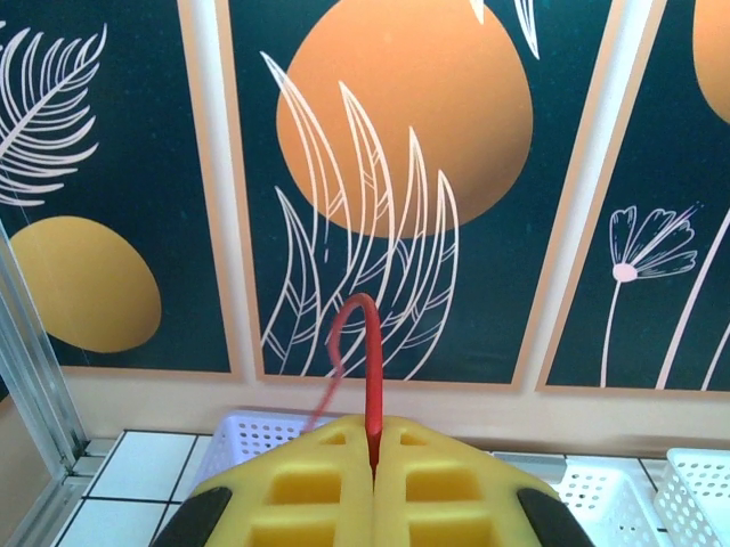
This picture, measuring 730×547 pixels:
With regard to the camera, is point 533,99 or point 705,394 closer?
point 533,99

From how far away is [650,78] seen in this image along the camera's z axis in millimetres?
381

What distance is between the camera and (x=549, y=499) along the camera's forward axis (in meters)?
0.062

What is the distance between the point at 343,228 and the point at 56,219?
0.296 metres

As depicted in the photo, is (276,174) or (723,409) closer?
(276,174)

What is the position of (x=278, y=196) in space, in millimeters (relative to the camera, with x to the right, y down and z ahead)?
(-82, -78, 443)

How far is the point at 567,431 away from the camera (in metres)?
0.600

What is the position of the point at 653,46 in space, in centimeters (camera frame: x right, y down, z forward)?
(24.0, -19.0, 36.9)

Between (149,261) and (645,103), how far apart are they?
503 millimetres

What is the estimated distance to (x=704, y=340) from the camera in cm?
52.0

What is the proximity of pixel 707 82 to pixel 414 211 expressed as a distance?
27.2cm

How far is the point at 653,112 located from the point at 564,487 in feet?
1.315

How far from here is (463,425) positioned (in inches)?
23.52

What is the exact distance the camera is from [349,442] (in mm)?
79

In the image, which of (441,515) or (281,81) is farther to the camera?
(281,81)

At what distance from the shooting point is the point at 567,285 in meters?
0.488

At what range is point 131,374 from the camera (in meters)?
0.565
